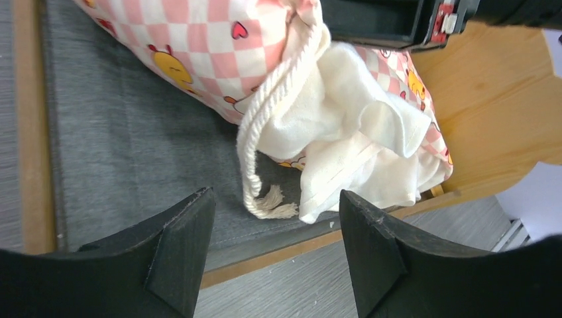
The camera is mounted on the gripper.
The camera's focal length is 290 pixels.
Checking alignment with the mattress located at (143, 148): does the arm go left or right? Left
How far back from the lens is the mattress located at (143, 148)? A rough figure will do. 0.24 m
